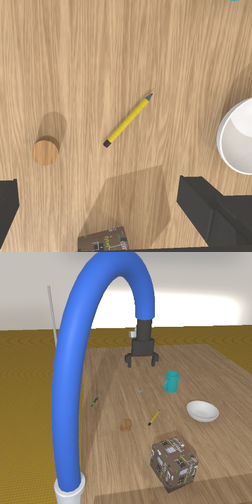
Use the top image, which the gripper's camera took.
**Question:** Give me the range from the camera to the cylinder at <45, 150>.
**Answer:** 31.2 centimetres

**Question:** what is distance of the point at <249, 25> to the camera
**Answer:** 36.3 centimetres

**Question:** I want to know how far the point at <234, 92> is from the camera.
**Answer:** 38.7 centimetres

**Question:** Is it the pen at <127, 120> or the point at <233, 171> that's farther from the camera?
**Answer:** the point at <233, 171>

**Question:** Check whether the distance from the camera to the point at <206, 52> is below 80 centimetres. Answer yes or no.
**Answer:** yes

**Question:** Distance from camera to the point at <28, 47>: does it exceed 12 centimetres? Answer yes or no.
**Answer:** yes

